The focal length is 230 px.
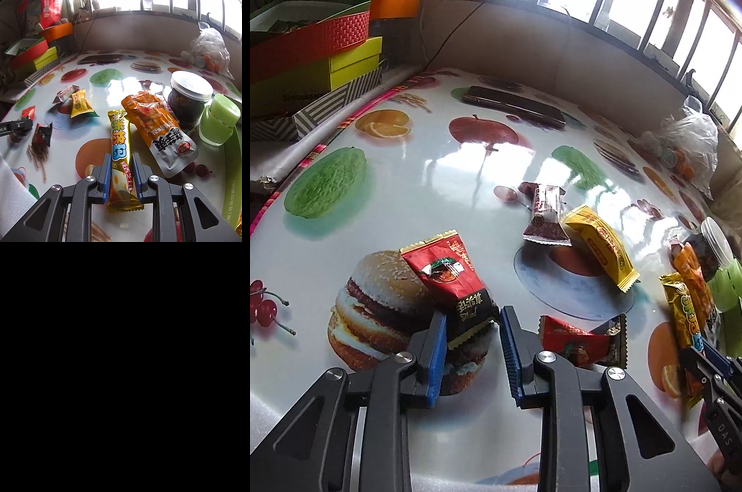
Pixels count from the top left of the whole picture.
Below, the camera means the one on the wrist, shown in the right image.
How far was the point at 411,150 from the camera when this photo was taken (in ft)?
0.656

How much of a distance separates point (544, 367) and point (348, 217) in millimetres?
155

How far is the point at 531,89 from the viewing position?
1.418ft

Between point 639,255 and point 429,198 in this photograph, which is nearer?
point 429,198

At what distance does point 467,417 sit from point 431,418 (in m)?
0.019

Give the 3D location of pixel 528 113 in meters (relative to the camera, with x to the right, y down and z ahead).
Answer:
(0.053, -0.202, 0.313)

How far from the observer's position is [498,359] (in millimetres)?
121

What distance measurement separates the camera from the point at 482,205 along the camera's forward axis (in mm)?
181

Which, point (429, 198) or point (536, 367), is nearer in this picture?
point (536, 367)

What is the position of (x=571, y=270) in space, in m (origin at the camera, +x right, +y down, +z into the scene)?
(0.057, 0.018, 0.168)

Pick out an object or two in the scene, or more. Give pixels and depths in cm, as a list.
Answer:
- counter [397,189]: 16.8 cm
- red-and-black snack packet [451,281]: 11.3 cm

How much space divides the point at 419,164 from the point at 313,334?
0.160m

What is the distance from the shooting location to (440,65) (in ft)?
1.347

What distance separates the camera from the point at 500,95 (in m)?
0.329

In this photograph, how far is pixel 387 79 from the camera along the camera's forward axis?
0.332 metres

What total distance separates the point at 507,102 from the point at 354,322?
0.348 metres

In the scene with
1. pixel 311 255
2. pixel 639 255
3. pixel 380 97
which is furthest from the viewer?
pixel 380 97

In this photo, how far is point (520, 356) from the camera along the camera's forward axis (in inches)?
3.12
